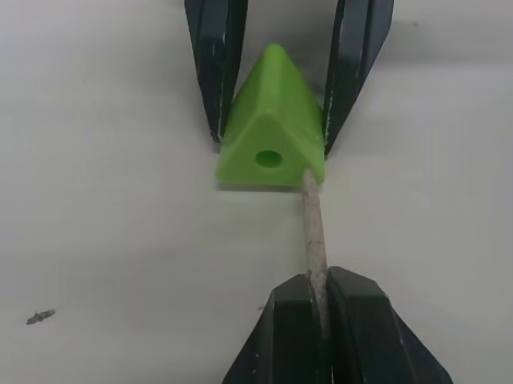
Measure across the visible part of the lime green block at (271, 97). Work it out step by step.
Physical span ≈ 4.1 cm
Endpoints: (270, 188), (273, 43)
Span in pixels = √((273 − 270)² + (188 − 43)²) = 145 px
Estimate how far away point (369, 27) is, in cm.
12.2
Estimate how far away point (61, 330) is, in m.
0.112
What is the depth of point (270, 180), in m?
0.124
